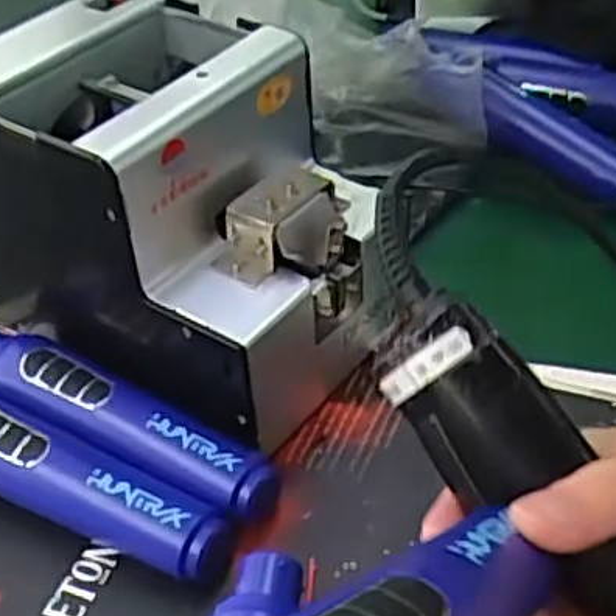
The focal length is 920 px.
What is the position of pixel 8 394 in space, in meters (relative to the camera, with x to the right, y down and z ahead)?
(-0.139, 0.040, 0.432)

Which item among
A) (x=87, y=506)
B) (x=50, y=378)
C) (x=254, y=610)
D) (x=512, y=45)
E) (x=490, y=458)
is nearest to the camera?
(x=490, y=458)

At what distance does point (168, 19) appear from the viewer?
455 mm

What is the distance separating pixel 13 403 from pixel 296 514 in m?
0.140

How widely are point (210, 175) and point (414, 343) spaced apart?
0.507 feet

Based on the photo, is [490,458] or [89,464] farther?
[89,464]

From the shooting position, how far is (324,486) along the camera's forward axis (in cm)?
40.7

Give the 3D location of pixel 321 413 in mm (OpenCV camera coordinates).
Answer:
(6, 50, 435)

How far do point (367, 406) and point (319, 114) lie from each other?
0.612 ft

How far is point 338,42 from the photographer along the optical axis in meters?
0.536

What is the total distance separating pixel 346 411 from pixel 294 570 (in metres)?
0.106

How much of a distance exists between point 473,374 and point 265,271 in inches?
5.74

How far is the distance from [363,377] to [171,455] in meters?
0.107

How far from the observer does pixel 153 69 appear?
46.7 cm

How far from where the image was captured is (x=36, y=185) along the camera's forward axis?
1.320 feet

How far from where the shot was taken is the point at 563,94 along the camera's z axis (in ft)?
1.907

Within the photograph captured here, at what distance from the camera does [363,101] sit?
21.00 inches

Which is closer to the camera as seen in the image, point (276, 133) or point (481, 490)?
point (481, 490)

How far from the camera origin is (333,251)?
41.3cm

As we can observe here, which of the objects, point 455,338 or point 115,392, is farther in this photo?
point 115,392

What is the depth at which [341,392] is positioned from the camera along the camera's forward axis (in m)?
0.443

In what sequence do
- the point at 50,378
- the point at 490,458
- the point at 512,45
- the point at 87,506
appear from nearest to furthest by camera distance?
the point at 490,458, the point at 87,506, the point at 50,378, the point at 512,45

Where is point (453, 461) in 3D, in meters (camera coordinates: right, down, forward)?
(0.044, 0.047, 0.277)
